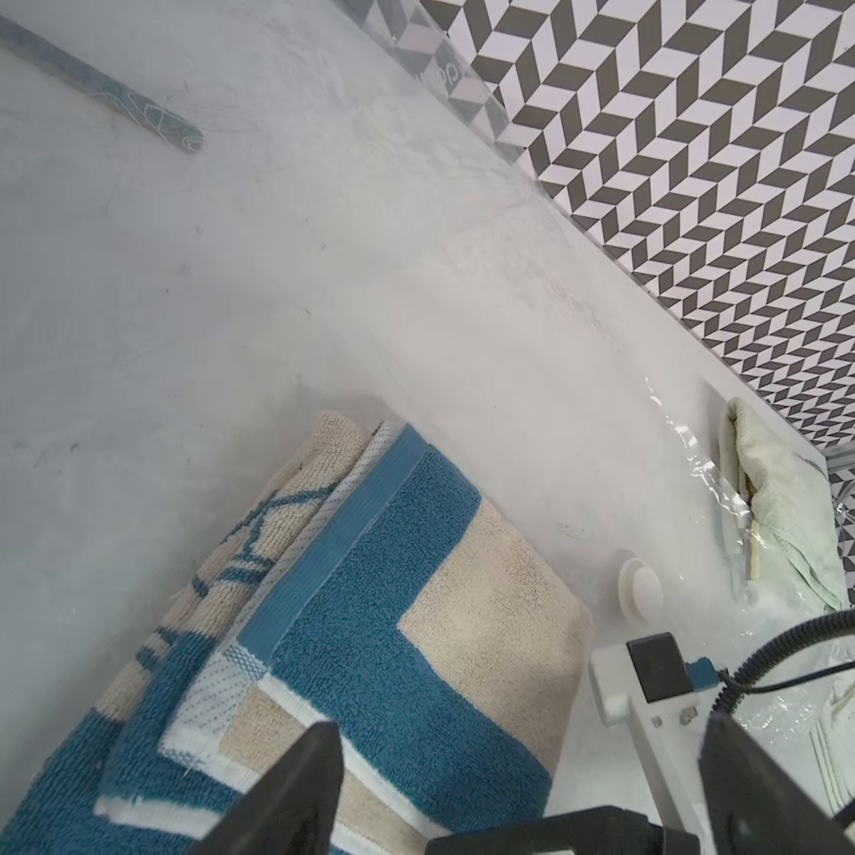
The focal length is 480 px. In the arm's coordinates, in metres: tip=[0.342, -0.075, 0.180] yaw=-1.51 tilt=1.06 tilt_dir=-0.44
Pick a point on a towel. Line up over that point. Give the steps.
Towel: pixel (56, 824)
Where the gripper would land: (268, 684)
Gap right in the picture: about -0.052 m
Gap up in the picture: about -0.036 m
Picture right, in the arm's axes = (cos(yaw), sin(yaw)) = (cos(-1.51), sin(-1.51)) = (0.061, -0.998)
Picture up, in the arm's axes = (-sin(yaw), cos(yaw)) = (0.998, 0.061)
Move = gap right * picture right + gap up * picture up = -0.052 * (0.061, -0.998) + (-0.036) * (0.998, 0.061) = (-0.039, 0.050) m
Goal = tip + move = (0.342, -0.075) + (-0.039, 0.050) = (0.303, -0.025) m
Distance to move = sqrt((-0.039)^2 + 0.050^2) = 0.063 m
Lined up already (within 0.02 m)? 0.063 >= 0.02, so no
